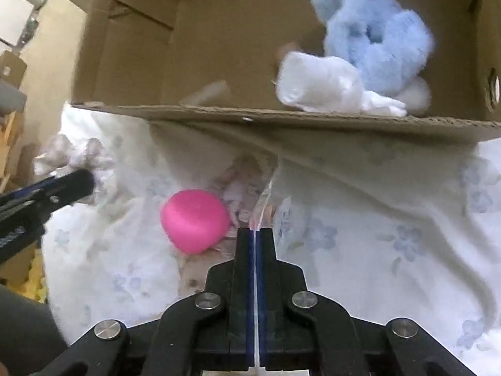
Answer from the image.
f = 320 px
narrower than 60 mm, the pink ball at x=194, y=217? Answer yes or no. Yes.
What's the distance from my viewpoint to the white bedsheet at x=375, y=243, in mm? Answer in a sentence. Along the camera's viewing axis, the white bedsheet at x=375, y=243 is 182 mm out.
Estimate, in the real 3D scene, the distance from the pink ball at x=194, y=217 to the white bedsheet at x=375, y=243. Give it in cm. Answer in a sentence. A string stretched from the pink ball at x=194, y=217 to the white bedsheet at x=375, y=243 would measure 11.3 cm.
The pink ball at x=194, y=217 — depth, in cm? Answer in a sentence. The pink ball at x=194, y=217 is at a depth of 19.1 cm.
